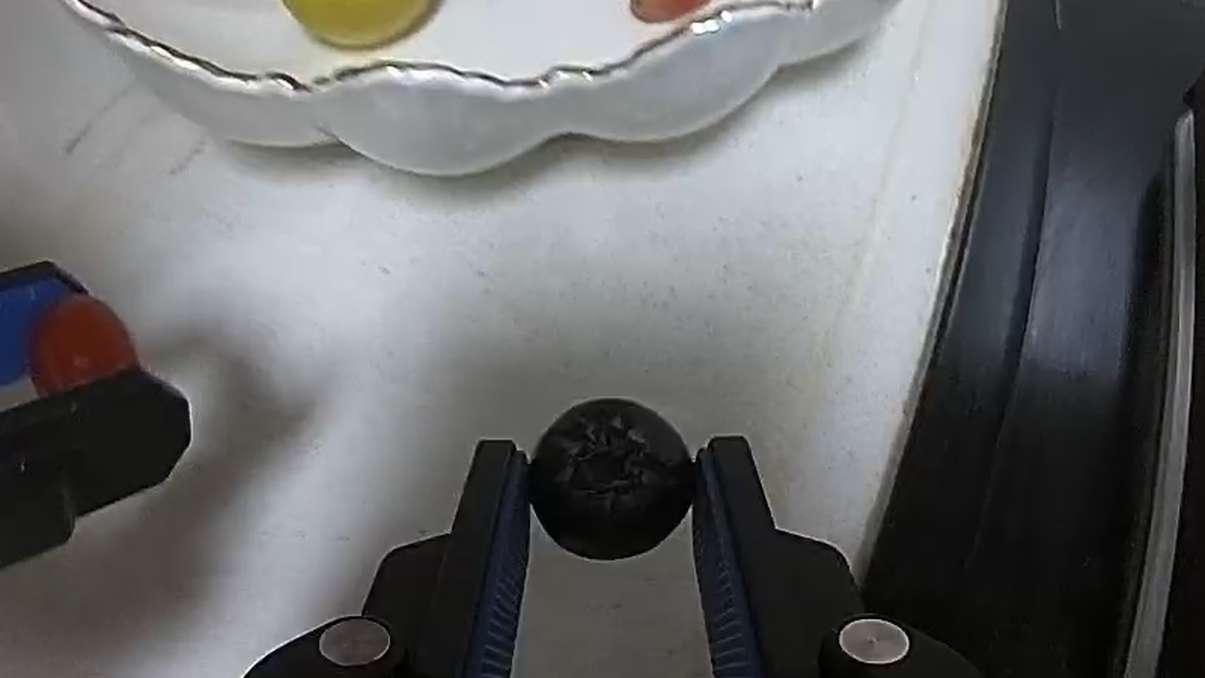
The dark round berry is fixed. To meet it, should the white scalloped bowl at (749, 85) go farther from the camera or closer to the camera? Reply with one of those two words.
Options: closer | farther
closer

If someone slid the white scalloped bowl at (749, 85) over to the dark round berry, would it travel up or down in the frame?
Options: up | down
down

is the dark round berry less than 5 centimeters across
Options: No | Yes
Yes

